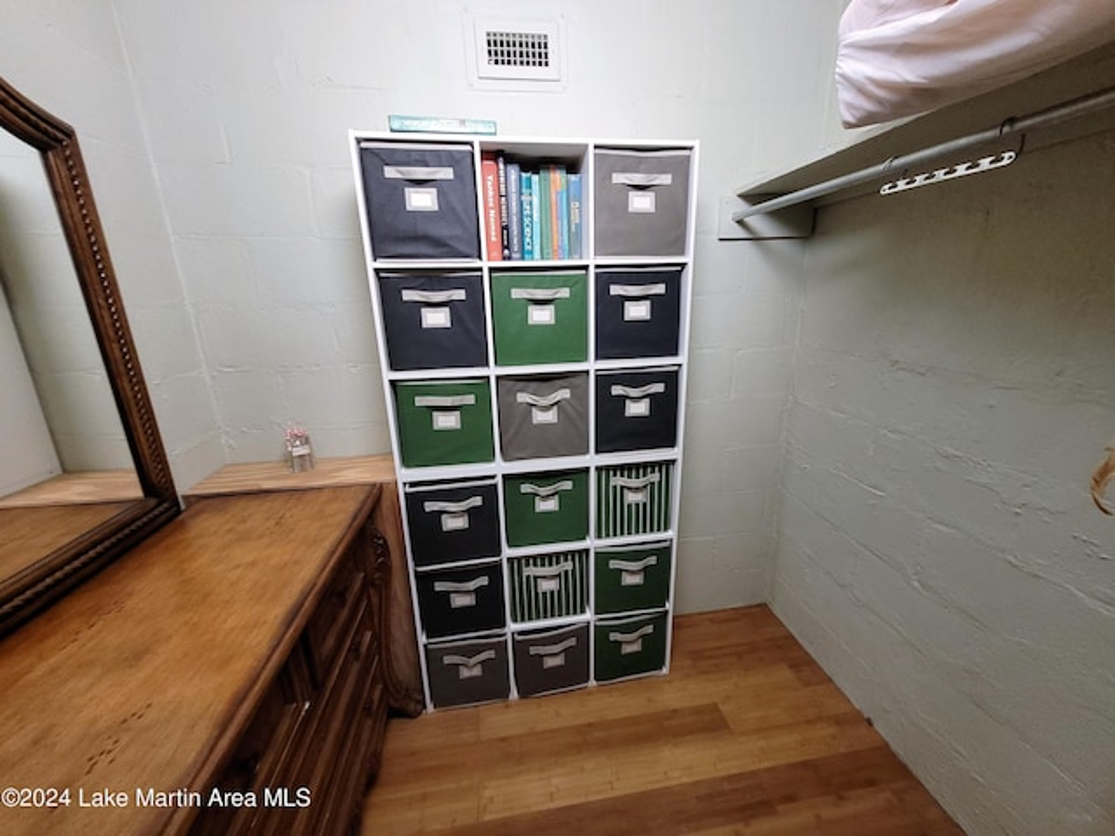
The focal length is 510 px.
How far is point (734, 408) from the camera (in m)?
1.868
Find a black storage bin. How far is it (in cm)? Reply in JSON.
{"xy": [420, 201], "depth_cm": 127.7}
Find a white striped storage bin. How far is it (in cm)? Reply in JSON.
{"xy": [549, 586], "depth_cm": 163.2}
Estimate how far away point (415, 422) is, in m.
1.420
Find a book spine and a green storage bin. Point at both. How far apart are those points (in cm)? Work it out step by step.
Book spine: pixel (492, 208), depth ≈ 134.3 cm
Green storage bin: pixel (445, 422), depth ≈ 143.1 cm
Offset across the image ≈ 57.7 cm
Depth offset = 143.1 − 134.3 = 8.8 cm
Straight-line distance = √(offset across the image² + depth offset²) = √(57.7² + 8.8²) = 58.4 cm
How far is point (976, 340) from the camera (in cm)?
120.9
